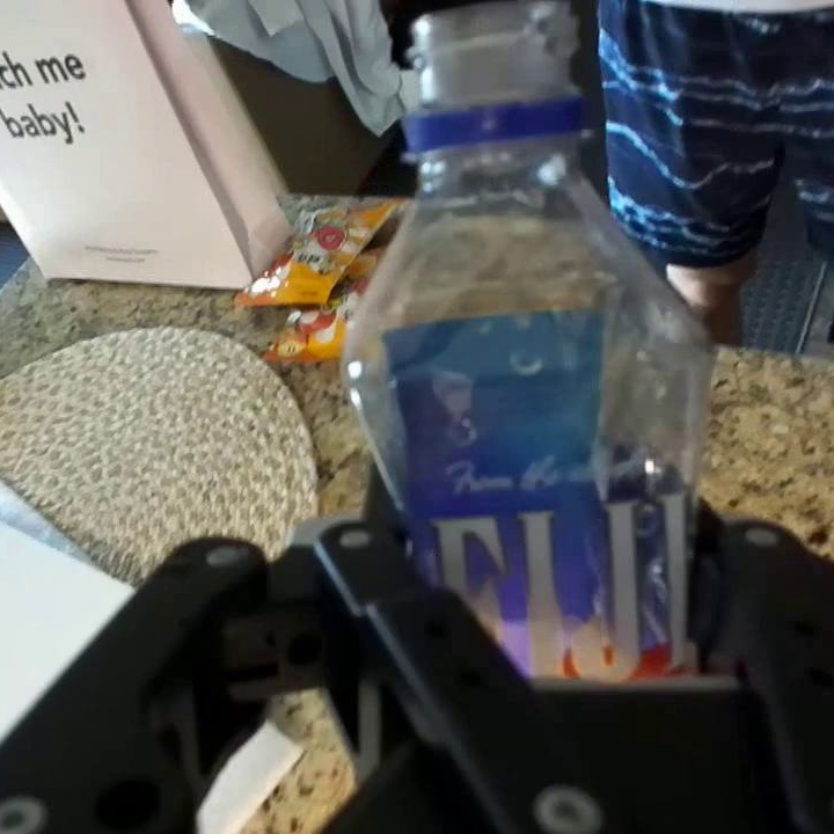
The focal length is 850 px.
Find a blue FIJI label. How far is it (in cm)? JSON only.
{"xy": [547, 536], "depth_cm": 13.0}
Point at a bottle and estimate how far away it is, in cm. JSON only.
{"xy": [531, 355], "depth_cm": 12.5}
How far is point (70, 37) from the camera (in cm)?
50.1
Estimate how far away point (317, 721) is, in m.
0.39
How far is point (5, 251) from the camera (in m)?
2.87
